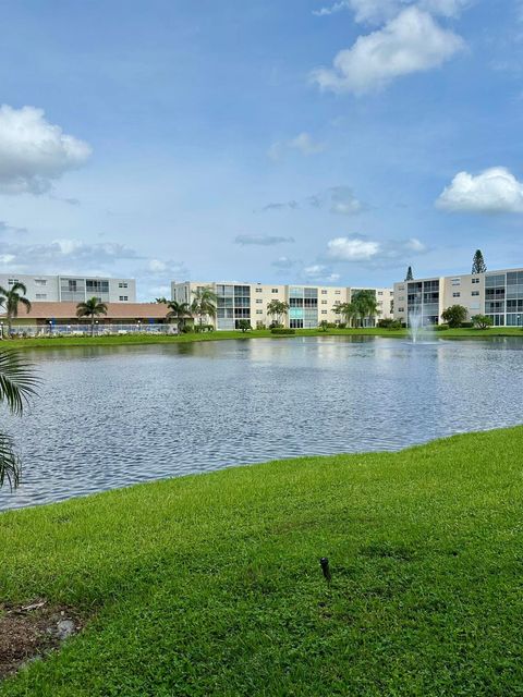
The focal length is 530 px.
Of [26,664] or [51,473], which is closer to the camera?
[26,664]

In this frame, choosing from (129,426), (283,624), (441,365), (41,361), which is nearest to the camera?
(283,624)

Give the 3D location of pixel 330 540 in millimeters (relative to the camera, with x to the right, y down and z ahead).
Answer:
(805, 2239, 6176)

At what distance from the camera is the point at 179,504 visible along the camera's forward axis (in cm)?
816

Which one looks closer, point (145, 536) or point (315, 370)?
point (145, 536)

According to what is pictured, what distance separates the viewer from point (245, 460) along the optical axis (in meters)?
13.1

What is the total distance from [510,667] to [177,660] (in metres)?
2.50

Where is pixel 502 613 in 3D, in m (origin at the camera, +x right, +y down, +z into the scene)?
(2.05, 2.25, 4.50)

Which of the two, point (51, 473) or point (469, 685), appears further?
point (51, 473)

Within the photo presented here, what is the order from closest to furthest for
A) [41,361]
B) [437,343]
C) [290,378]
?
[290,378] → [41,361] → [437,343]

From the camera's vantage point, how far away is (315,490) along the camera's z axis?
8562 mm

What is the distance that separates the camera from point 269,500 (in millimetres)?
8086

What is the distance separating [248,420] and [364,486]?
9865 millimetres

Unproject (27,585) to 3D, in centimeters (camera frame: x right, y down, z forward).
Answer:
(-242, 246, 550)

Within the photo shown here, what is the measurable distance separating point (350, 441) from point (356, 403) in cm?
685

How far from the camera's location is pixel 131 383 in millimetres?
29906

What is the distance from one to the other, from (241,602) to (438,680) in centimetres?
181

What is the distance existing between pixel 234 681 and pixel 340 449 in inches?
404

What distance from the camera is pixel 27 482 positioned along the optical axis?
11.7 metres

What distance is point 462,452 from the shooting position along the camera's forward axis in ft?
36.1

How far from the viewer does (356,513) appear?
23.5ft

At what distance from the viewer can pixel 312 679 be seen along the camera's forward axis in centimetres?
387

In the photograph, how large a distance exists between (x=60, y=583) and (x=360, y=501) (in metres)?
4.17
